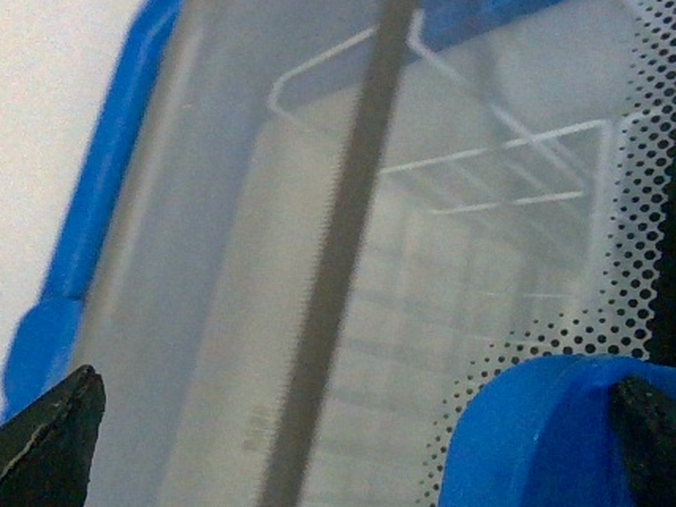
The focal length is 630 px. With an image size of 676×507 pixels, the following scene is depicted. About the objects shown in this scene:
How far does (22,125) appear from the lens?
411 mm

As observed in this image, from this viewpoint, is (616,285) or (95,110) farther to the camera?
(95,110)

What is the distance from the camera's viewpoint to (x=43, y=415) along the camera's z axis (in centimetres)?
8.1

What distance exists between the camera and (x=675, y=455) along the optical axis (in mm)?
87

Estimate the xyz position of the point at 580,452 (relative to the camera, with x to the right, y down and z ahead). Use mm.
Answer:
(36, 29, 95)

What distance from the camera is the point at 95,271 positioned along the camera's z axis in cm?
34.7

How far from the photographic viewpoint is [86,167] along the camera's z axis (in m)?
0.422

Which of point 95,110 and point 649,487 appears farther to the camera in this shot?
point 95,110

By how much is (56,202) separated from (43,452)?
379mm

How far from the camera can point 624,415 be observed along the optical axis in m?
0.098

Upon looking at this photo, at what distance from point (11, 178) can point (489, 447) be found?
399 millimetres

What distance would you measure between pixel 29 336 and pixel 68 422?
13.31 inches

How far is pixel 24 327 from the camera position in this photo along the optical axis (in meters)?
0.388

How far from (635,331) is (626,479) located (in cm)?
2.6

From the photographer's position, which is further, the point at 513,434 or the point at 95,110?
the point at 95,110

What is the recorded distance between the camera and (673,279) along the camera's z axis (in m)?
0.111

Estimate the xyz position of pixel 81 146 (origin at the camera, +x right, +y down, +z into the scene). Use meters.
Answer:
(-0.180, -0.075, 0.432)
